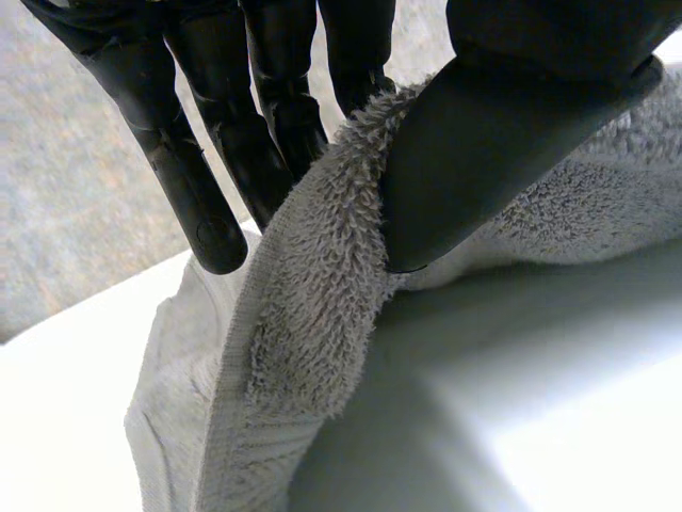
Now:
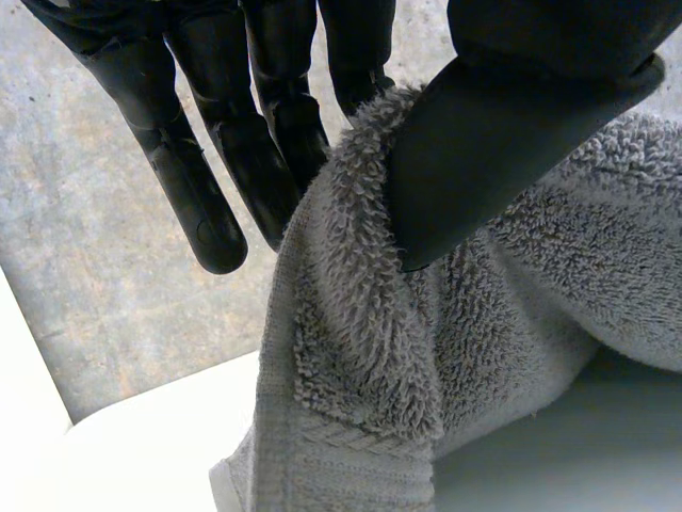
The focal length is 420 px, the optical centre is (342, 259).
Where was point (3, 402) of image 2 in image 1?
out of view
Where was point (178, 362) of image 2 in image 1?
[105, 271]
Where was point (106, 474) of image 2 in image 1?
[35, 376]
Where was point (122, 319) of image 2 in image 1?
[30, 232]
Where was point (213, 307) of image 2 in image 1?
[132, 209]
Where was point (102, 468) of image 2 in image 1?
[32, 373]
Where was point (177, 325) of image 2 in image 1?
[96, 233]
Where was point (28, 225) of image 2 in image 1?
out of view
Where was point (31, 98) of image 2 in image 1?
out of view
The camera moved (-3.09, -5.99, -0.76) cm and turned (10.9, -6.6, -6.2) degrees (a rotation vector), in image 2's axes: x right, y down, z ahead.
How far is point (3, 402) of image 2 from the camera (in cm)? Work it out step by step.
In image 1: out of view, so can't triangulate
Depth ≈ 53.1 cm
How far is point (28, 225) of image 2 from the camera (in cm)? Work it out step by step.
In image 1: out of view, so can't triangulate
Depth ≈ 61.3 cm
